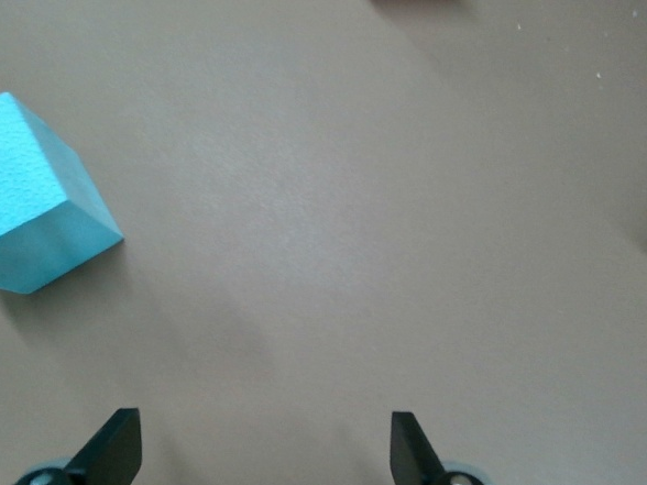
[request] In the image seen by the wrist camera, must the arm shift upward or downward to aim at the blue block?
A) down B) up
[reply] B
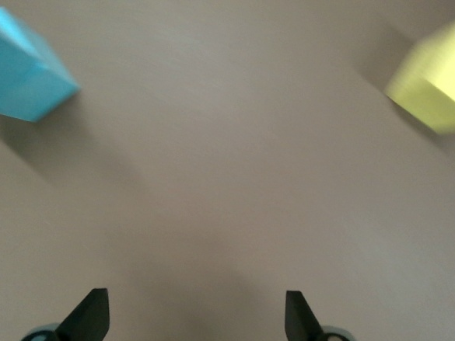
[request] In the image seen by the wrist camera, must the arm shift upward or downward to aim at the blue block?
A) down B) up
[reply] B
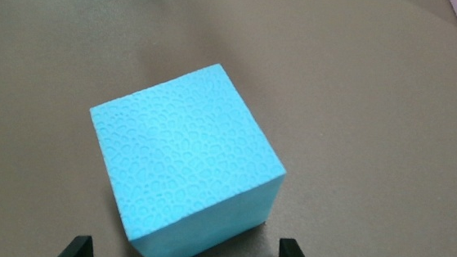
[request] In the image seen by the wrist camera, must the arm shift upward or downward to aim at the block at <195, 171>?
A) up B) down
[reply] A
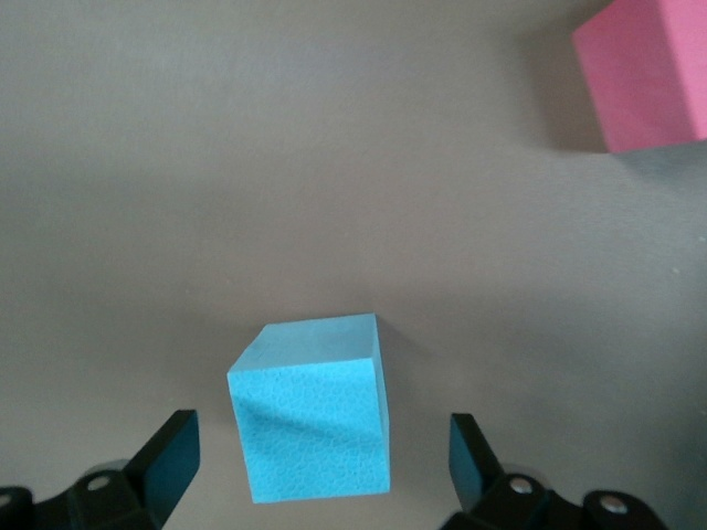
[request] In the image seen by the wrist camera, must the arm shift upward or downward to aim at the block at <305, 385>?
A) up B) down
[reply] A
